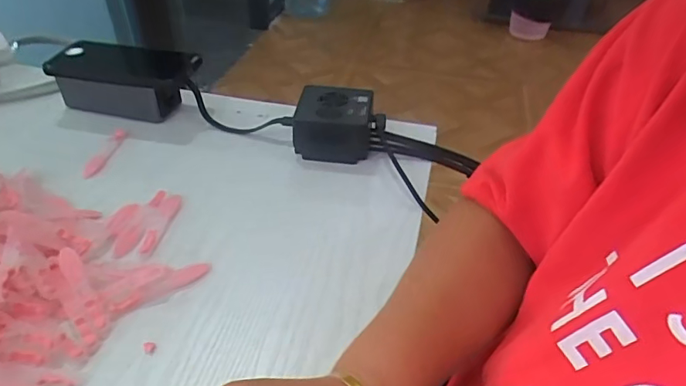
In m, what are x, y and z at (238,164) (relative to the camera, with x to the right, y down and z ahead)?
(-0.108, -0.029, 0.505)

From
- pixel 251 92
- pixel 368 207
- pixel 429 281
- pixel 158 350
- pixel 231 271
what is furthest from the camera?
pixel 251 92

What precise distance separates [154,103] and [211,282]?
247 millimetres

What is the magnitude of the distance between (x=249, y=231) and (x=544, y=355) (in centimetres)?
27.0

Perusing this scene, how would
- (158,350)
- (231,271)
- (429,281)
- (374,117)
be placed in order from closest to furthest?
(429,281), (158,350), (231,271), (374,117)

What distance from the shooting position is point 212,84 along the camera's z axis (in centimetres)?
250.0

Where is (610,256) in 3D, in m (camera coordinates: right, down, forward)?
(0.135, 0.032, 0.246)

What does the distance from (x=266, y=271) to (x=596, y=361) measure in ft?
0.820

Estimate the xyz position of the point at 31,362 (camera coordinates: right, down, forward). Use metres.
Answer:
(-0.204, 0.111, 0.321)

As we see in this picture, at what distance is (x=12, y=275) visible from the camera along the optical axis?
35.0cm

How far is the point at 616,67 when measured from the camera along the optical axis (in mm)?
256

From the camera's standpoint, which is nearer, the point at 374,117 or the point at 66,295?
the point at 66,295

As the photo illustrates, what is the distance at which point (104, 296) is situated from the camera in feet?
1.178

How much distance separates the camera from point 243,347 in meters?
0.342

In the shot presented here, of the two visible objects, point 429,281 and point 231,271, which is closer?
point 429,281

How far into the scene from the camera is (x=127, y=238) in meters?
0.410

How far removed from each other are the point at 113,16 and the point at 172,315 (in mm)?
1102

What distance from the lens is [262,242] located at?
0.422 m

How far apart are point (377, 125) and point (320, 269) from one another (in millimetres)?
199

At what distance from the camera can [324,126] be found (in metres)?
0.481

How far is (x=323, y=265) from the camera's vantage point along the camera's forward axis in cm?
40.2

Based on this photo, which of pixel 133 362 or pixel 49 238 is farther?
pixel 49 238

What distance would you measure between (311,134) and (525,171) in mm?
237
